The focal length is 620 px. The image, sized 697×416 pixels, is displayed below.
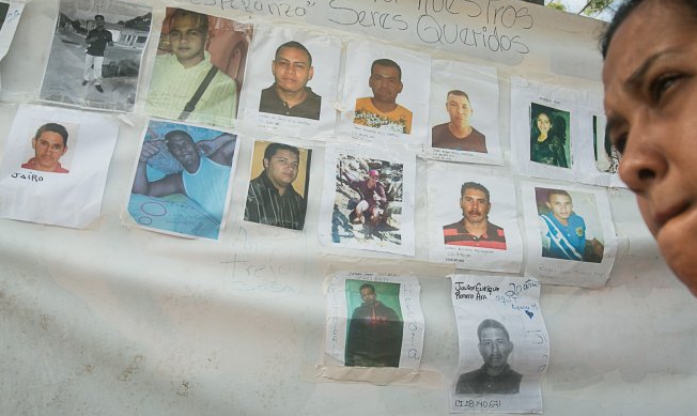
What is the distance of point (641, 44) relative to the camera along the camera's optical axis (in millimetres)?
723

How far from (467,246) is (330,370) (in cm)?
51

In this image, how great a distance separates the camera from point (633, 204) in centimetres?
191

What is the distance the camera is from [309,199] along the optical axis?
5.43ft

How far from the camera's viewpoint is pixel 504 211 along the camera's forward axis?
1.78m

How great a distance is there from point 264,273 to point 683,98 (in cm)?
112

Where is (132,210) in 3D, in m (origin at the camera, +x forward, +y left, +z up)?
(1.53, 0.54, -0.01)

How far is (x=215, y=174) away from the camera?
1596mm

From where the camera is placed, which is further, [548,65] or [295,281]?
[548,65]

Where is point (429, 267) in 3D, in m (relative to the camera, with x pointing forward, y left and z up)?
(1.68, -0.22, -0.16)

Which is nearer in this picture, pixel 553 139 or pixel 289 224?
pixel 289 224

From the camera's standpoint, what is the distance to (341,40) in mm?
1818

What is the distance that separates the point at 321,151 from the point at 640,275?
1.02 meters

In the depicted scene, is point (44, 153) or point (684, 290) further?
point (684, 290)

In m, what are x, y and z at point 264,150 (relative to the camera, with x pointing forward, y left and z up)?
(1.65, 0.23, 0.15)

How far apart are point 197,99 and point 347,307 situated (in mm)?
682

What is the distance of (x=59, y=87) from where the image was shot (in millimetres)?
1583

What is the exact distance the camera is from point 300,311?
61.9 inches

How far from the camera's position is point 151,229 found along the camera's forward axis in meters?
1.53

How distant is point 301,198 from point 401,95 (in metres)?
0.44

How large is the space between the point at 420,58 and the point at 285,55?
41cm
